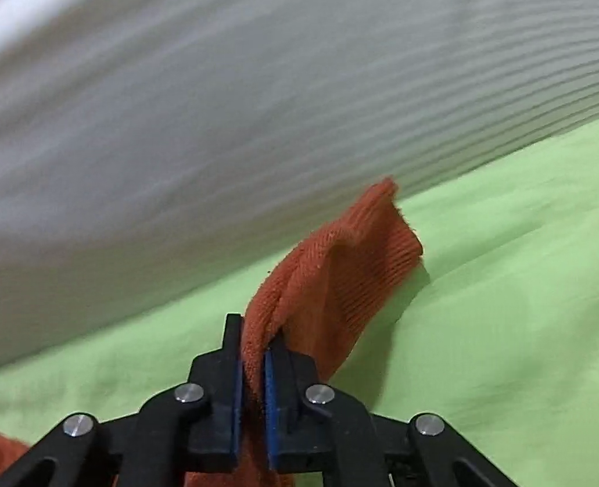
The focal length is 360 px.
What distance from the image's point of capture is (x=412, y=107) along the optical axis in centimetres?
22.2

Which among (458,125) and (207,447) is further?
(458,125)

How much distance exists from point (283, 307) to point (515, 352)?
150 mm

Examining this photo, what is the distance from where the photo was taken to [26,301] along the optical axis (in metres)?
0.22

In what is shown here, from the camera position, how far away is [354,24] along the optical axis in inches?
7.31

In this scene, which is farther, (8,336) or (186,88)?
(8,336)

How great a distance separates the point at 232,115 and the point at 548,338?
22.9 centimetres

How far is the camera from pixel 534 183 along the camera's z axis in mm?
231

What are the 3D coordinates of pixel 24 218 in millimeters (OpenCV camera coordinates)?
(-178, -16, 184)

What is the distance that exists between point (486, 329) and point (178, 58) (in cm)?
23.5

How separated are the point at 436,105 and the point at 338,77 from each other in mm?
77

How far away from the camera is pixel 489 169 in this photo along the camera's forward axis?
25.0 cm

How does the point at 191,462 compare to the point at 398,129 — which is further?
the point at 398,129

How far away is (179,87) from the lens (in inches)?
7.05

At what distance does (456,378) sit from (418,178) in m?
0.14

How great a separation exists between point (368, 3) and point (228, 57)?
0.304 feet

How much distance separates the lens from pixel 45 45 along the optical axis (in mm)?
142

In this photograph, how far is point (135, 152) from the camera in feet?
0.62

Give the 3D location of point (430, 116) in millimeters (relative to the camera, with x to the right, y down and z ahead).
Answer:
(94, -87, 229)

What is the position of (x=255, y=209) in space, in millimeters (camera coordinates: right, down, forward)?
(-28, -22, 230)

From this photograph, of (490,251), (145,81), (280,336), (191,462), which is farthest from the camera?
(490,251)

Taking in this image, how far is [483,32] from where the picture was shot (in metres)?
0.20

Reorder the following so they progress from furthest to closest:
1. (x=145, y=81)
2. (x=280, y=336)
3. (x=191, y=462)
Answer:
(x=145, y=81), (x=280, y=336), (x=191, y=462)
